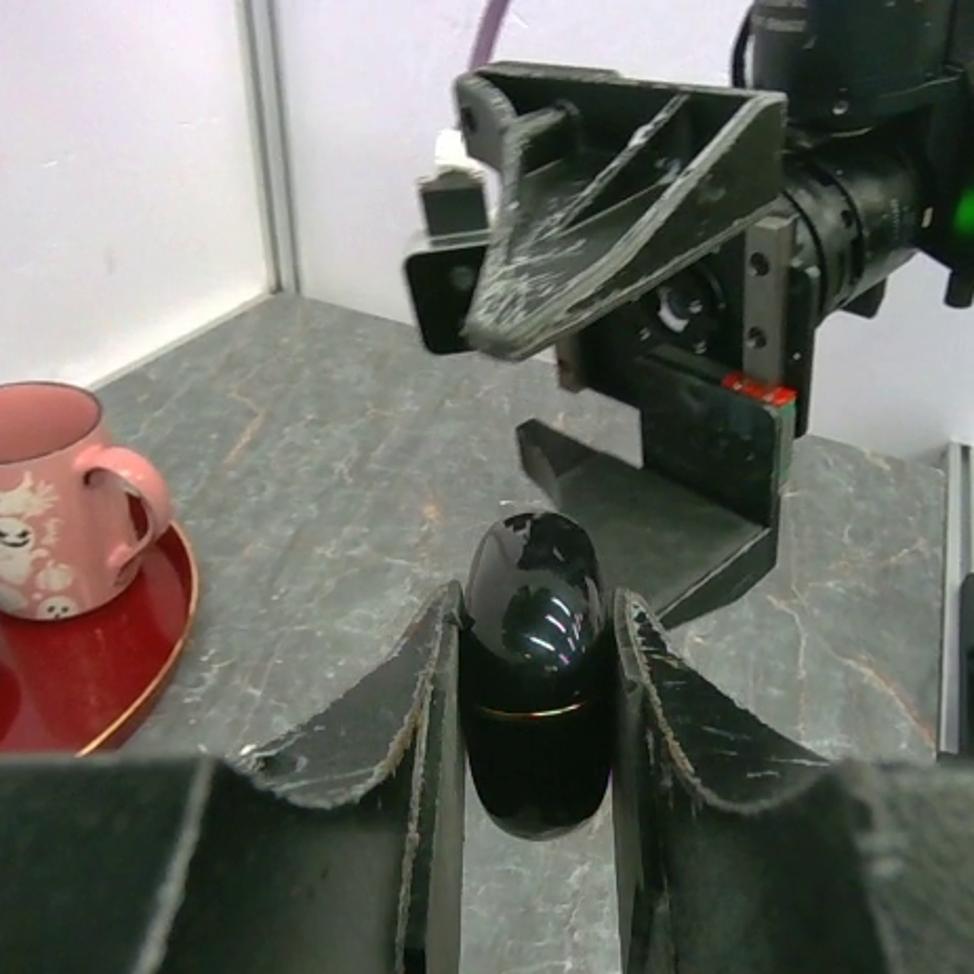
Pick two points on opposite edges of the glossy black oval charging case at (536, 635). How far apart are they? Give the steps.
True size: about 5.1 cm
Endpoints: (536, 512), (536, 840)
Size in pixels = 840 - 512 = 328 px
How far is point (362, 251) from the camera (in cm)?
88.5
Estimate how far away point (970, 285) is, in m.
0.273
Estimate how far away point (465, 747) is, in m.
0.121
